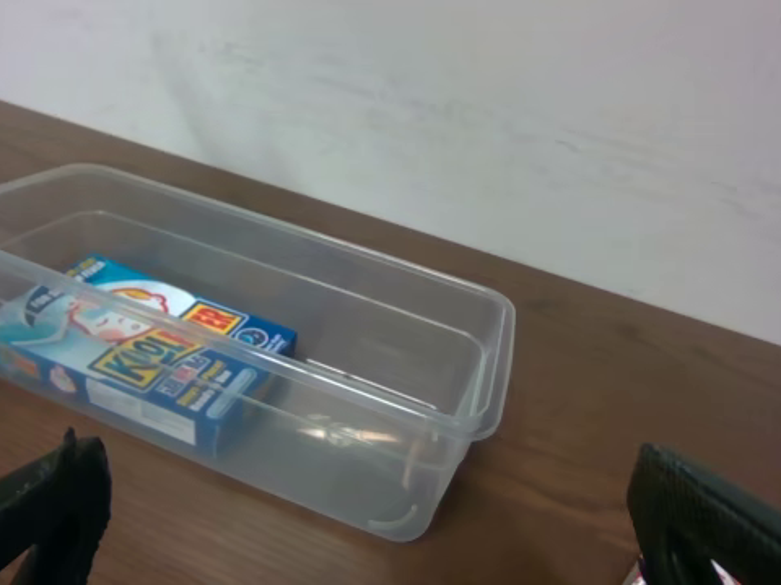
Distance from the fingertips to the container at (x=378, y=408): 0.132 m.
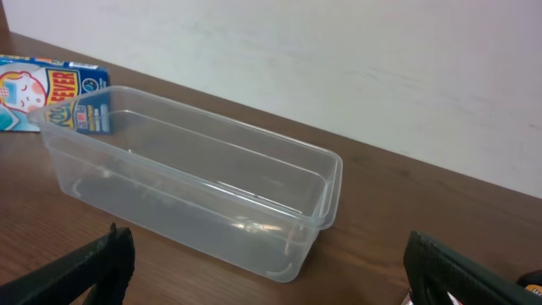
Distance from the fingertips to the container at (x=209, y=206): 0.163 m.
